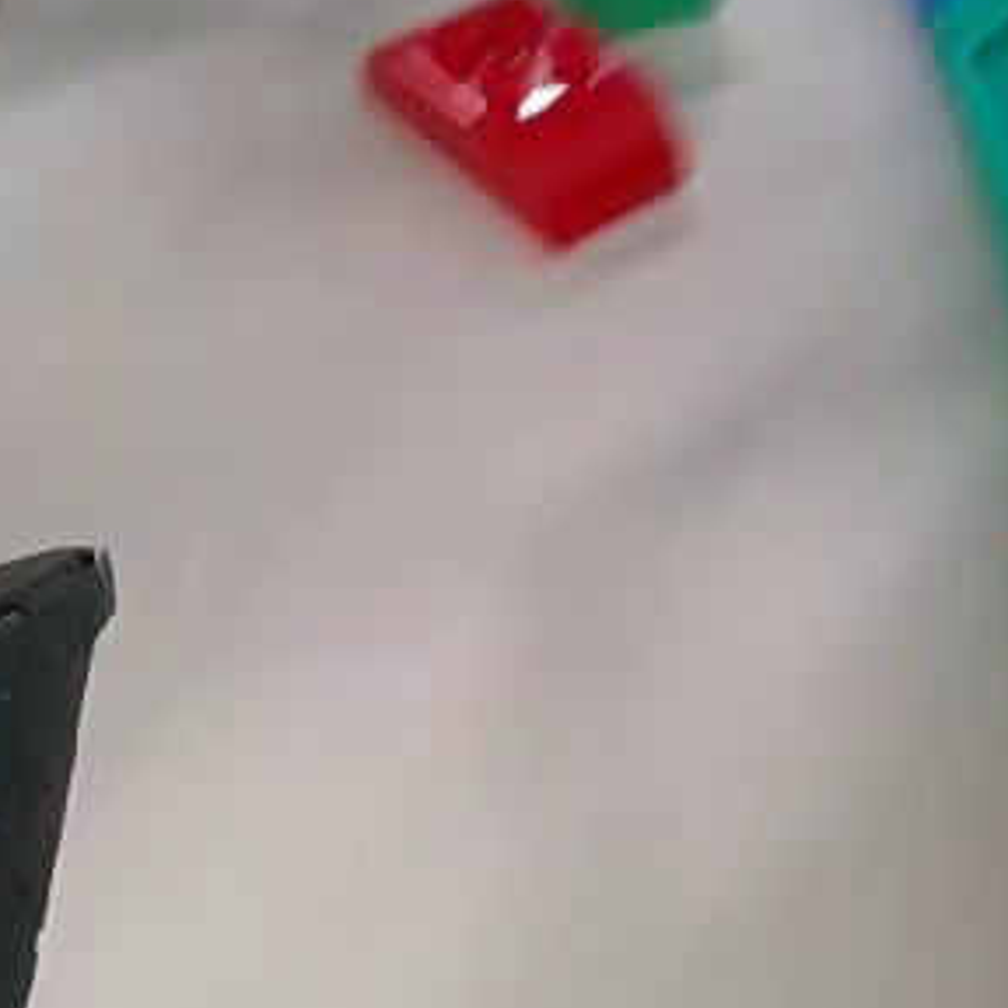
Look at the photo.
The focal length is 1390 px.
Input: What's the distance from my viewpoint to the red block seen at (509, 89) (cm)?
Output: The red block seen at (509, 89) sits about 25.7 centimetres away.
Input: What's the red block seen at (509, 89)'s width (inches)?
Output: Roughly 1.4 inches.
